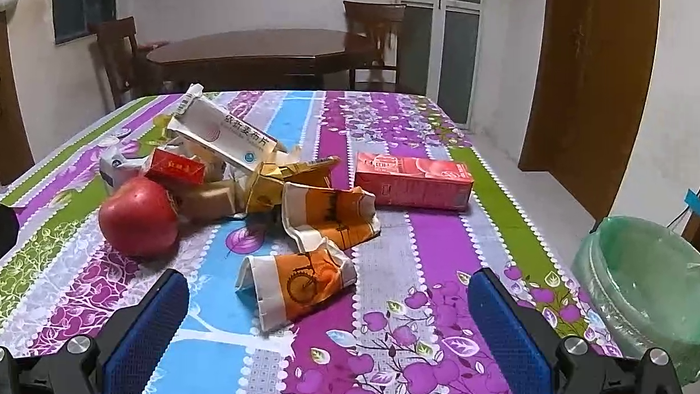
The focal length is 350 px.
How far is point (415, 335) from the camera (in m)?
0.227
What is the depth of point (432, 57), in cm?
245.7
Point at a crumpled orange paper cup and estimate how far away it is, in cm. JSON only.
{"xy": [328, 214], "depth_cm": 33.7}
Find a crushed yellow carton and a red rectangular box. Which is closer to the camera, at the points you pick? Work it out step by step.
Crushed yellow carton: pixel (272, 185), depth ≈ 31.4 cm
Red rectangular box: pixel (413, 181), depth ≈ 36.7 cm
Compare the depths: 31.4 < 36.7
Closer to the camera: crushed yellow carton
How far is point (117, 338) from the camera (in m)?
0.068
